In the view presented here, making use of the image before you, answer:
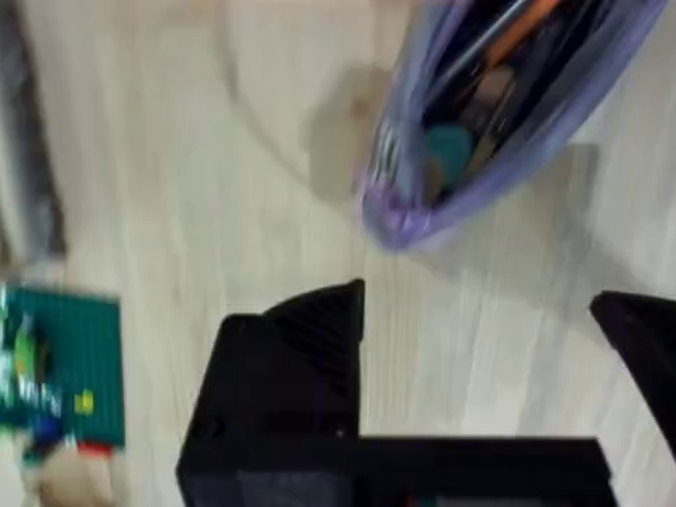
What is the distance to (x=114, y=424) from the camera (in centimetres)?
47.6

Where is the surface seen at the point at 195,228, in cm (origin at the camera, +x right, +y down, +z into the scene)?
(-10.6, -1.8, 39.0)

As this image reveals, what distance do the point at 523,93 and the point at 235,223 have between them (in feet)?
0.708

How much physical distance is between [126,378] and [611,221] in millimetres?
411

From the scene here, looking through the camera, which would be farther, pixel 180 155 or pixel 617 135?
pixel 180 155

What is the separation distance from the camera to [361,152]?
350mm

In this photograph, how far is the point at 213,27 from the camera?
332 mm

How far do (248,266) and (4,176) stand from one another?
0.549 feet

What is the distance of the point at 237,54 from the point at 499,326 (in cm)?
26.8

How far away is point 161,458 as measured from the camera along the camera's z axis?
0.488 m

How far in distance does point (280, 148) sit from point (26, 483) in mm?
443

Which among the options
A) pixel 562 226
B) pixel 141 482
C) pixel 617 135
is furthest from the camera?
pixel 141 482

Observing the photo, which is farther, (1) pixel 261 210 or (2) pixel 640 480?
(2) pixel 640 480

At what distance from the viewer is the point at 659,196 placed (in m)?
0.334

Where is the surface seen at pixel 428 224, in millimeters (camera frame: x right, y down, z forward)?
(48, -15, 268)

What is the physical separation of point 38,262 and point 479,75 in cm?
32.8

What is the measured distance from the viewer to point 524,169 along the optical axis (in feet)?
0.818

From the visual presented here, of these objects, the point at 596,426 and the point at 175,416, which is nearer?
the point at 596,426

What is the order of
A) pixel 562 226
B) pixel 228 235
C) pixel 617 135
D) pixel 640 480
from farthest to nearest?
pixel 640 480 > pixel 228 235 > pixel 562 226 > pixel 617 135

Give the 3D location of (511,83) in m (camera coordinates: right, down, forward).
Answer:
(0.099, -0.096, 0.287)

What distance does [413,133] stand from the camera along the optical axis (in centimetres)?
26.9

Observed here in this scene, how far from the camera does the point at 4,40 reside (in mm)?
340

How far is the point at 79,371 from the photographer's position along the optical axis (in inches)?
17.98
